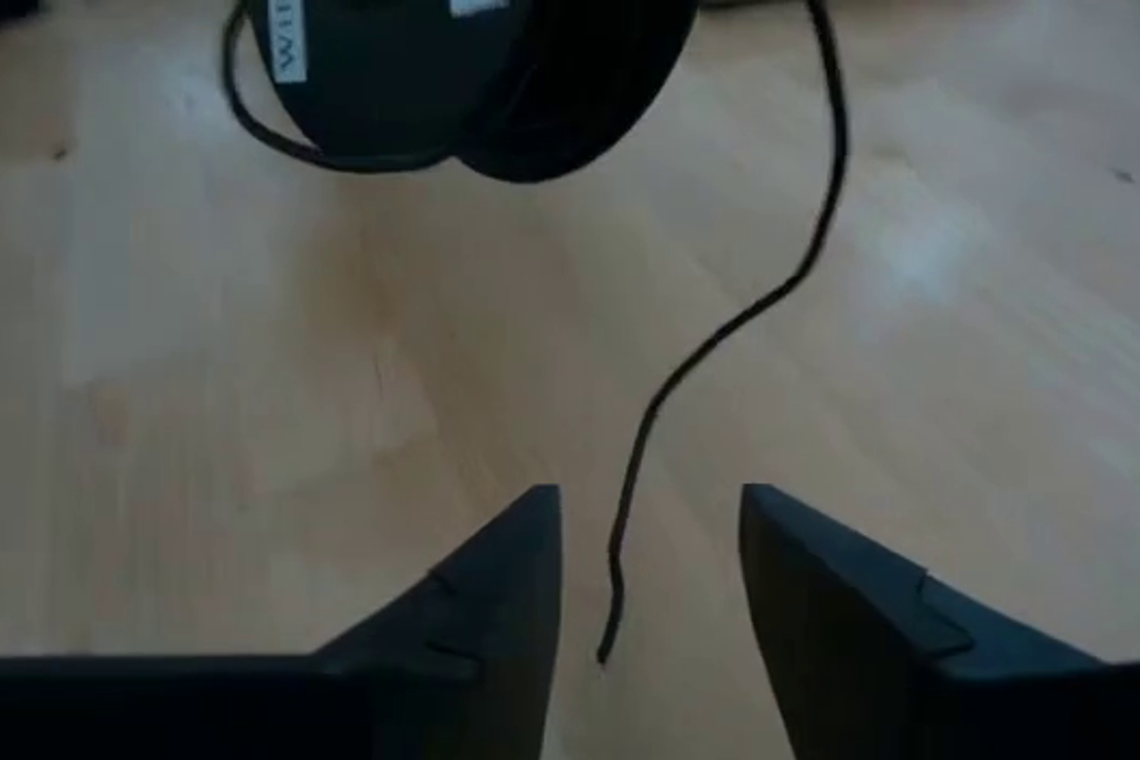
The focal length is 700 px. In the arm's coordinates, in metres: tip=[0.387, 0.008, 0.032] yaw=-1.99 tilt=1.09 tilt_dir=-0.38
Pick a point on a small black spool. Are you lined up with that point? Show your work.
Small black spool: pixel (508, 85)
Where the gripper would land if lowered vertically: (653, 613)
Gap right in the image ≈ -0.017 m
Gap up in the image ≈ 0.034 m
Image right, in the arm's axes = (cos(yaw), sin(yaw)) = (cos(-1.99), sin(-1.99)) = (-0.407, -0.913)
Image up, in the arm's axes = (-sin(yaw), cos(yaw)) = (0.913, -0.407)
Move = gap right · image right + gap up · image up = -0.017 · (-0.407, -0.913) + 0.034 · (0.913, -0.407) = (0.038, 0.002) m
Goal = tip + move = (0.387, 0.008) + (0.038, 0.002) = (0.425, 0.010) m
Length of the move = √(0.038² + 0.002²) = 0.038 m
Lined up (within 0.02 m)? 0.038 ≥ 0.02, so no
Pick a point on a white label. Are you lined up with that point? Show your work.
White label: pixel (283, 61)
Where the gripper would land if lowered vertically: (653, 613)
Gap right in the image ≈ -0.051 m
Gap up in the image ≈ 0.045 m
Image right, in the arm's axes = (cos(yaw), sin(yaw)) = (cos(-1.99), sin(-1.99)) = (-0.407, -0.913)
Image up, in the arm's axes = (-sin(yaw), cos(yaw)) = (0.913, -0.407)
Move = gap right · image right + gap up · image up = -0.051 · (-0.407, -0.913) + 0.045 · (0.913, -0.407) = (0.062, 0.028) m
Goal = tip + move = (0.387, 0.008) + (0.062, 0.028) = (0.449, 0.036) m
Length of the move = √(0.062² + 0.028²) = 0.068 m
Lined up (within 0.02 m)? 0.068 ≥ 0.02, so no
